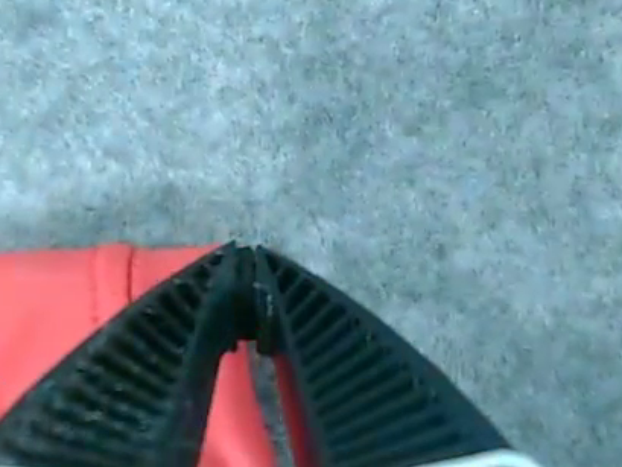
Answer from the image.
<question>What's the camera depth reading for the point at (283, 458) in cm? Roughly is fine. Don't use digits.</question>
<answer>Fifteen centimetres</answer>
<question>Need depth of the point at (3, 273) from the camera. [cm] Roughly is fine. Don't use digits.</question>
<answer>Thirteen centimetres</answer>
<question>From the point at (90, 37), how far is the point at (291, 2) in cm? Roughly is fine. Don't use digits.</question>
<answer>Four centimetres</answer>
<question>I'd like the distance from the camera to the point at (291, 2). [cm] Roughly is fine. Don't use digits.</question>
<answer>Fourteen centimetres</answer>
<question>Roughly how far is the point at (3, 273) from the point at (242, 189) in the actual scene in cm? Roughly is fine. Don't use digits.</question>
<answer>Five centimetres</answer>
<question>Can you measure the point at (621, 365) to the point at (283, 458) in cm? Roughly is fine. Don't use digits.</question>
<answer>Seven centimetres</answer>
